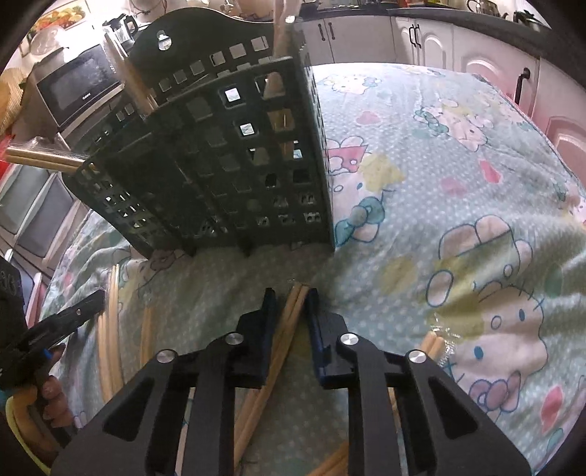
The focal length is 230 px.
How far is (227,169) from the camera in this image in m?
0.094

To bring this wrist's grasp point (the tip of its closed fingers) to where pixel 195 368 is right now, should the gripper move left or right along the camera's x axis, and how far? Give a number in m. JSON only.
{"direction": "left", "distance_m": 0.035}

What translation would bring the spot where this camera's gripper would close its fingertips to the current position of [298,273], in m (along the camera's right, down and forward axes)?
(0.003, -0.018, 0.001)

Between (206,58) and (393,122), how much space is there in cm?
18.6

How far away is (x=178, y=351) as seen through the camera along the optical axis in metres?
0.119

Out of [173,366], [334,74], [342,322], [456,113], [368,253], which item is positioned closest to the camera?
[173,366]

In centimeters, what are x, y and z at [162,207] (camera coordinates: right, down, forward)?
(-8.0, -2.1, 12.3)

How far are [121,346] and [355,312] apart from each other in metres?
0.180

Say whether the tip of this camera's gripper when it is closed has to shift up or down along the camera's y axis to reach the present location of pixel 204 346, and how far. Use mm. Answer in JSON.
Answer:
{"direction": "down", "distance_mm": 27}

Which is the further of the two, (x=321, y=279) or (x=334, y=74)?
(x=334, y=74)

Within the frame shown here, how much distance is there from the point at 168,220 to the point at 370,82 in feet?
1.114

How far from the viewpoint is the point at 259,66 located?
2.12 inches

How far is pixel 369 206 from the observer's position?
0.141 meters

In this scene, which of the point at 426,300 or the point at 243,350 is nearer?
the point at 243,350

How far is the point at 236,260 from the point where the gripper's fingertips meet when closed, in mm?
47

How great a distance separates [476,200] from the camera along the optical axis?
120 mm

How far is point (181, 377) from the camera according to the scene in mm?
61

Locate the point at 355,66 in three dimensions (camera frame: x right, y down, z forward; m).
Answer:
(0.131, -0.355, 0.340)

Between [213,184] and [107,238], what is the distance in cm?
22.2

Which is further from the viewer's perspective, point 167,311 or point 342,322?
point 167,311

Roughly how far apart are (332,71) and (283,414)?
0.483 meters

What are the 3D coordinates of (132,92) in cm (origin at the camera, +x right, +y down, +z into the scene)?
(-10.6, -9.9, 9.6)

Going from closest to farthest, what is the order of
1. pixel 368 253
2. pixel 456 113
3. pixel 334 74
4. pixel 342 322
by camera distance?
pixel 342 322
pixel 368 253
pixel 456 113
pixel 334 74

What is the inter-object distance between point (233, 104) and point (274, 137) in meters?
0.020

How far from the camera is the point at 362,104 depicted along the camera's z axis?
9.04 inches

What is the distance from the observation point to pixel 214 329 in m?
0.123

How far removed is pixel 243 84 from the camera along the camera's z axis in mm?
59
